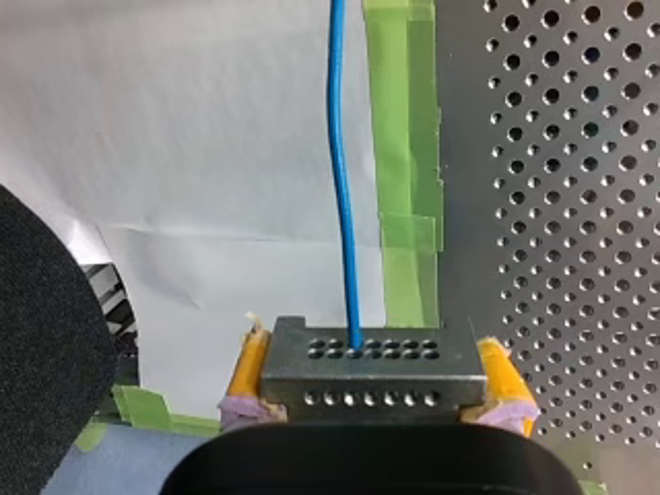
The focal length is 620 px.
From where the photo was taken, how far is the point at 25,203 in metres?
0.551

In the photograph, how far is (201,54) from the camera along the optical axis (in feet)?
1.359

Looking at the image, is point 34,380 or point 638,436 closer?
point 638,436

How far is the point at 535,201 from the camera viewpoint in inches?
14.53

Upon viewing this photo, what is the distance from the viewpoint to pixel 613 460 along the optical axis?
1.454 ft

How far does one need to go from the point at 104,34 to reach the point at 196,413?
0.347 metres

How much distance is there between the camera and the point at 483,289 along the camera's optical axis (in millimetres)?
412

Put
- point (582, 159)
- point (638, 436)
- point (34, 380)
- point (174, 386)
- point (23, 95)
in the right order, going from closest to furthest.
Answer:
point (582, 159) → point (638, 436) → point (23, 95) → point (34, 380) → point (174, 386)

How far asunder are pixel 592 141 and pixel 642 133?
25 millimetres

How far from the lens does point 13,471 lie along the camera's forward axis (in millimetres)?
515

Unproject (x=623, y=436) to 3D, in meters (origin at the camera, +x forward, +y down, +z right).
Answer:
(0.429, 0.134, 0.209)

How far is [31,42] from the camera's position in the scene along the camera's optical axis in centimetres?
45.8

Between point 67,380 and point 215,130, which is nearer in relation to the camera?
point 215,130

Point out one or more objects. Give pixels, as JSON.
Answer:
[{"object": "connector", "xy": [380, 378]}]

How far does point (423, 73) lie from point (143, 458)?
53.0 centimetres

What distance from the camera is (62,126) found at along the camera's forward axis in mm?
494

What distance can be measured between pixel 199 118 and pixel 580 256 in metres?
0.272

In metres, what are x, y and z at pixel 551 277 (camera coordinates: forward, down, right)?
(0.389, 0.019, 0.142)
